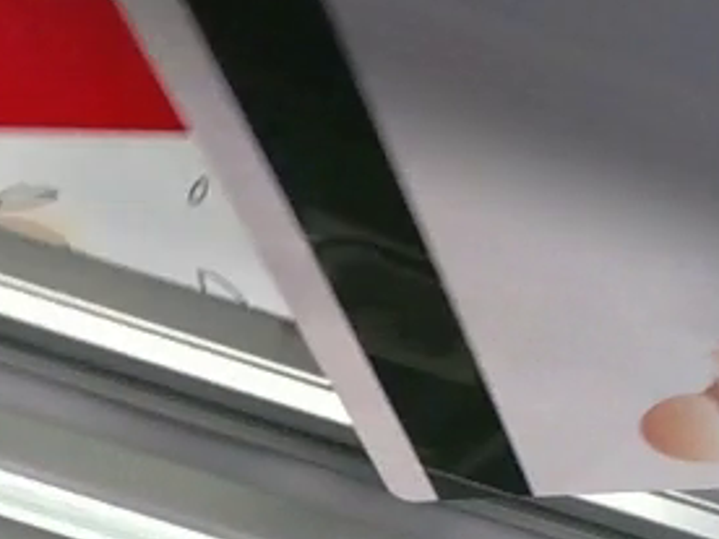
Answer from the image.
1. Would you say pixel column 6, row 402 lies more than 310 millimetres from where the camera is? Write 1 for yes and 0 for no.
0
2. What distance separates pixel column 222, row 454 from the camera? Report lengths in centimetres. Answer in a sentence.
Along the camera's viewing axis, pixel column 222, row 454 is 14.8 centimetres out.
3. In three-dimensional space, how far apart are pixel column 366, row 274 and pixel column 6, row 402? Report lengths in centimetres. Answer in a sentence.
In the real scene, pixel column 366, row 274 and pixel column 6, row 402 are separated by 5.6 centimetres, point to point.
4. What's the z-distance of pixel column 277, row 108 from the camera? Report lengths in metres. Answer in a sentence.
Pixel column 277, row 108 sits 0.108 metres from the camera.
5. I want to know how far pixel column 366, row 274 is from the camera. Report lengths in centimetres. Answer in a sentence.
From the lens, pixel column 366, row 274 is about 12.2 centimetres away.
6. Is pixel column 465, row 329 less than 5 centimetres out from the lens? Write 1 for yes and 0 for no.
0
